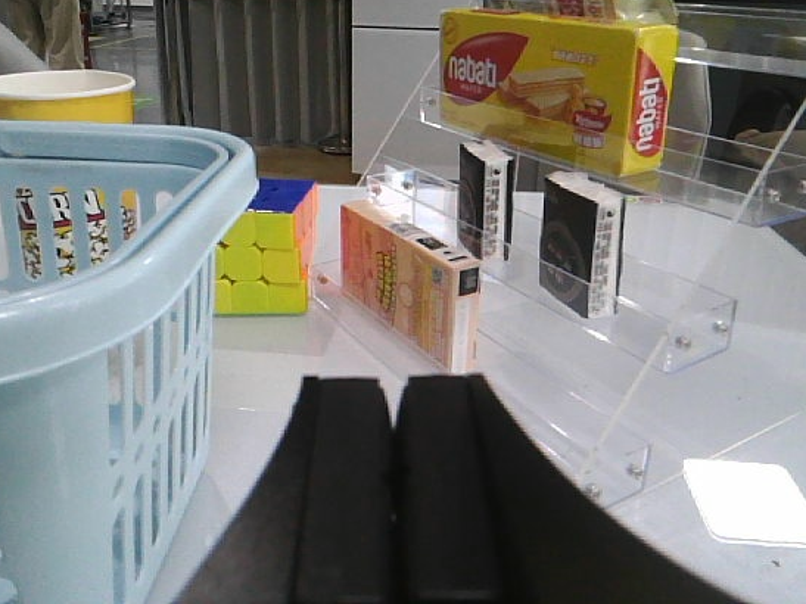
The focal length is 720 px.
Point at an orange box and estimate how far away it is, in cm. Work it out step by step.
Pixel: (569, 89)
Edges: (548, 154), (560, 17)
Size in pixels = √((560 − 548)² + (154 − 17)²) = 138 px
True size ≈ 9.0 cm
Distance from the camera = focal length × true size ÷ size in pixels = 720 × 9.0 ÷ 138 = 47.0 cm
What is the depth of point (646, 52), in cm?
43.0
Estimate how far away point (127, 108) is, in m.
0.570
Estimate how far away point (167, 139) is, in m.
0.381
